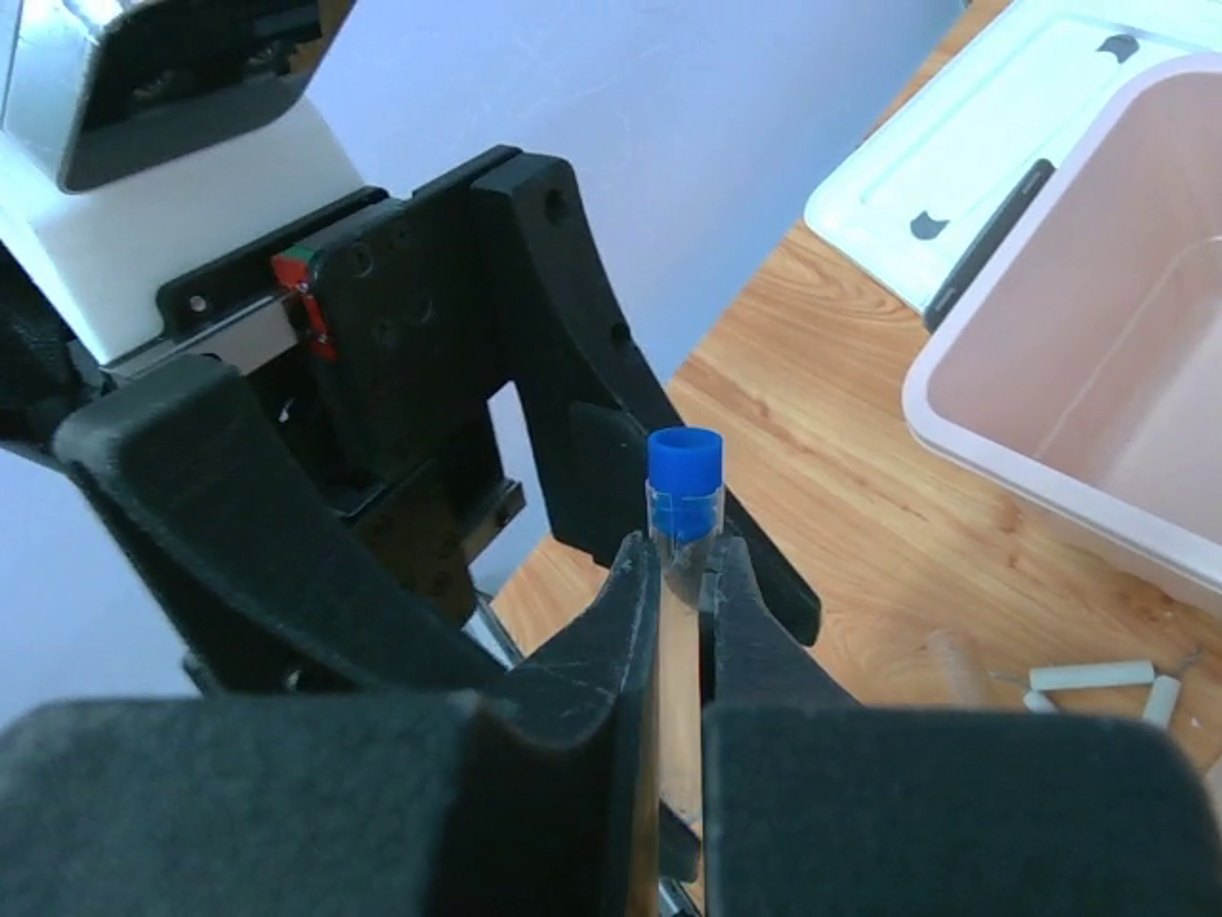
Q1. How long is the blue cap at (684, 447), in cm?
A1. 1.9 cm

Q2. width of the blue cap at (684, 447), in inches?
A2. 0.5 in

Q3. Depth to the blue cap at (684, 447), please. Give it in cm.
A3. 13.6 cm

